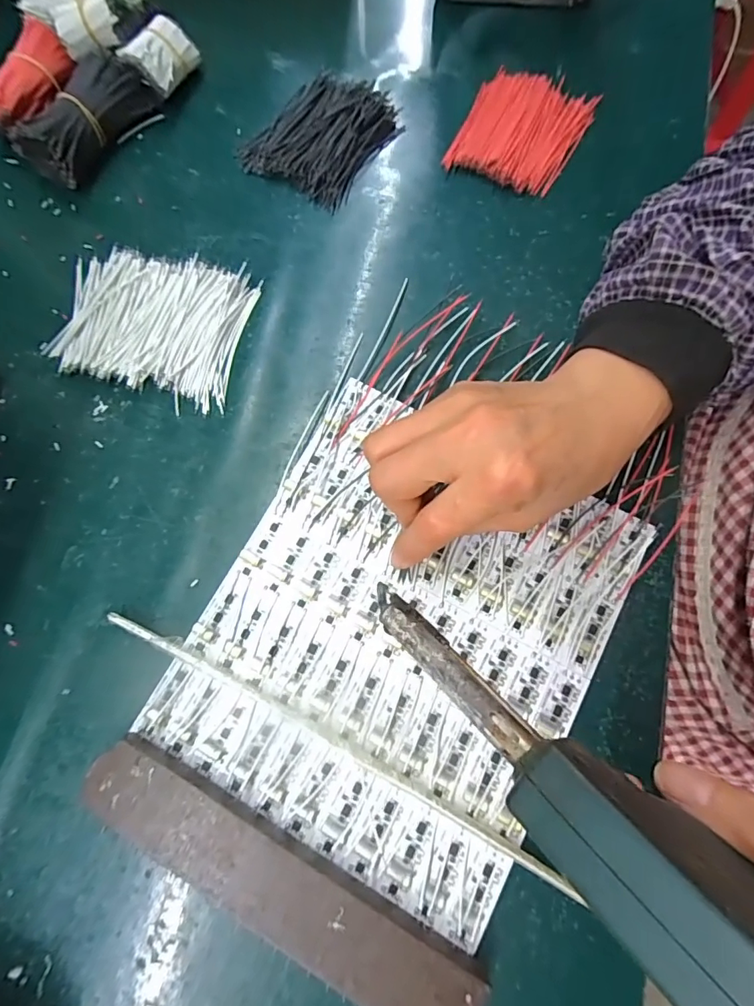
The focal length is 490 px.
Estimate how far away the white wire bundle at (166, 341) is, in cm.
31.2
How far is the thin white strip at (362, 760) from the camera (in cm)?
24.4
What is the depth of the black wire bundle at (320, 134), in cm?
34.6
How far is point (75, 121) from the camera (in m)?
0.322
